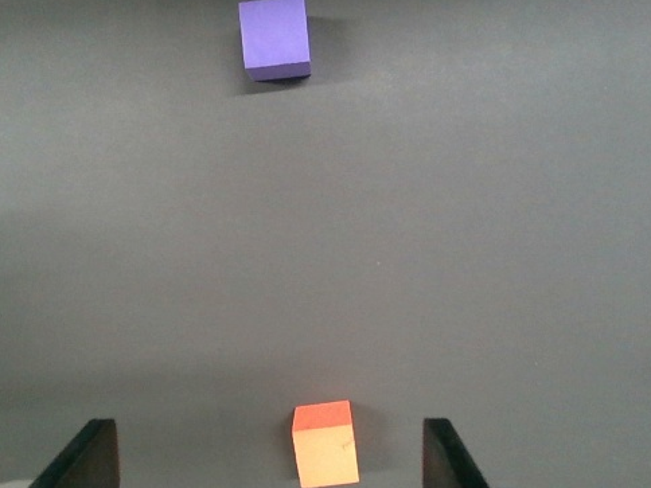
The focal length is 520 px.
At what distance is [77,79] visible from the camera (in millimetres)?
538

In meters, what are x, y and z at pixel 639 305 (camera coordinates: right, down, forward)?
(0.331, 0.065, 0.565)

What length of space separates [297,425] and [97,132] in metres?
0.376

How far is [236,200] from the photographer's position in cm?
55.3

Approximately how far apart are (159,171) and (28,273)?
7.48 inches

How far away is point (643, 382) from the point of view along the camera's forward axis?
0.574 meters

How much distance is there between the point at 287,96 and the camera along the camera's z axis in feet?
1.776

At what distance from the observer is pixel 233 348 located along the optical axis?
0.570 metres

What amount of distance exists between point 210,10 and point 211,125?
0.117 metres

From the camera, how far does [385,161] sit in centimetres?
54.9

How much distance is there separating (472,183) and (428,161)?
0.168 feet

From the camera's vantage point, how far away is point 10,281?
561mm

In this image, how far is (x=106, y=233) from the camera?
55.6 cm

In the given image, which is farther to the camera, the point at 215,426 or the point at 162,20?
the point at 215,426

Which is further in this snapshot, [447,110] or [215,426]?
[215,426]

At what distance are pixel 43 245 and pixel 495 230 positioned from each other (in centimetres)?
49.0

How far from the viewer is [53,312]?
565 millimetres

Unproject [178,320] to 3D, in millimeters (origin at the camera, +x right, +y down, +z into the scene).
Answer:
(-163, 85, 567)

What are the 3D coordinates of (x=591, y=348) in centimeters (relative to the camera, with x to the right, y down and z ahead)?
(28.4, 11.3, 57.0)

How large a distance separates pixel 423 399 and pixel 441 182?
23.8 cm
